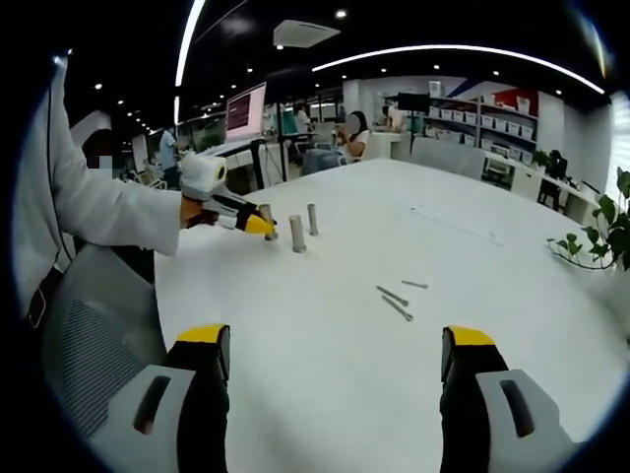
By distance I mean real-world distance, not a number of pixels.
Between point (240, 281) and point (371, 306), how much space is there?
0.203 m

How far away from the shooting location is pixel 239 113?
0.773m

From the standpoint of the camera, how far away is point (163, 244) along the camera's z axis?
28.5 centimetres

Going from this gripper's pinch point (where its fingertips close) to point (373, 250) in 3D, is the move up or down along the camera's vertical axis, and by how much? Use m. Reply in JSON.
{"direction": "up", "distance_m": 0.040}

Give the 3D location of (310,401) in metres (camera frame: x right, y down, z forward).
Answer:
(-0.015, 0.155, 0.154)

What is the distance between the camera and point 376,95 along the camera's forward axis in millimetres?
4846

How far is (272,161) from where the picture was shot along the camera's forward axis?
210.8 centimetres

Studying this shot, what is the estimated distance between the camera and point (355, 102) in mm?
5231

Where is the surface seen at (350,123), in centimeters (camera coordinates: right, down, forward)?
(27.9, -132.7, 214.7)

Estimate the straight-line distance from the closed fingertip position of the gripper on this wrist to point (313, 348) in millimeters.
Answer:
104

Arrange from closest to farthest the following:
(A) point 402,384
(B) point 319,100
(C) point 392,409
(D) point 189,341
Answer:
(D) point 189,341 → (C) point 392,409 → (A) point 402,384 → (B) point 319,100

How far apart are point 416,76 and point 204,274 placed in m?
6.387

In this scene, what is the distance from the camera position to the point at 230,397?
0.150 meters

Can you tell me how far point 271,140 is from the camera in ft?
7.249

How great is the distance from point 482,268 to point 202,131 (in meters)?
6.147

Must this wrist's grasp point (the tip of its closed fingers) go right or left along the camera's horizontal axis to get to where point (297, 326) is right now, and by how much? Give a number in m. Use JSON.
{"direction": "left", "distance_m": 0.039}

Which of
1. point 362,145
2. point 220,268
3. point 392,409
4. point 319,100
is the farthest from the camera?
point 319,100

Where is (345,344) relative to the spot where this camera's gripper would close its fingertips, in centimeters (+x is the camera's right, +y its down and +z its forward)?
(1.6, 5.6, 8.6)

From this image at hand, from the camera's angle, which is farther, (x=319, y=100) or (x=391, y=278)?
(x=319, y=100)

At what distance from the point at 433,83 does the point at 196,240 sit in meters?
6.032

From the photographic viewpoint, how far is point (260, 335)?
0.223 metres

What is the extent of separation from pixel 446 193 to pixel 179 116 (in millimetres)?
6187

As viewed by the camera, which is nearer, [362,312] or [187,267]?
[362,312]

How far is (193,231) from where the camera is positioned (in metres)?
0.471

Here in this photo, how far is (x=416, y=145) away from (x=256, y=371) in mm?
1240

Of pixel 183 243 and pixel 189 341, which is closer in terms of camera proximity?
pixel 189 341

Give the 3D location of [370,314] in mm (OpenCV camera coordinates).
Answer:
(55, 96, 245)
